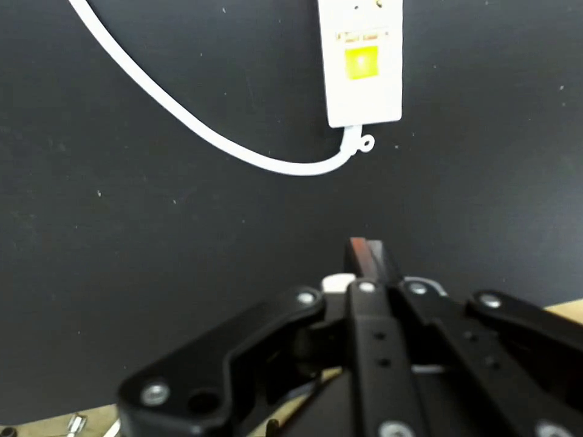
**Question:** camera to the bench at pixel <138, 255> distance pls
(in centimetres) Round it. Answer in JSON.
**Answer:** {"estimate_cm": 42}

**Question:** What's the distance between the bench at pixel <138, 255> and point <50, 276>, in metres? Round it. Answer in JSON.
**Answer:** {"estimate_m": 0.10}

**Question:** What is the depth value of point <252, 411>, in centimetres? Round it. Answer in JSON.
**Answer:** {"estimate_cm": 10}

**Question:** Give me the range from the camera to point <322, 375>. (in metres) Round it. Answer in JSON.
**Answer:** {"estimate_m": 0.13}

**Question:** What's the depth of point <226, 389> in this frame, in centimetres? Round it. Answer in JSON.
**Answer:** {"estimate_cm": 9}

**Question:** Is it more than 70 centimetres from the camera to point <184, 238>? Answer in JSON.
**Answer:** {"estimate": false}

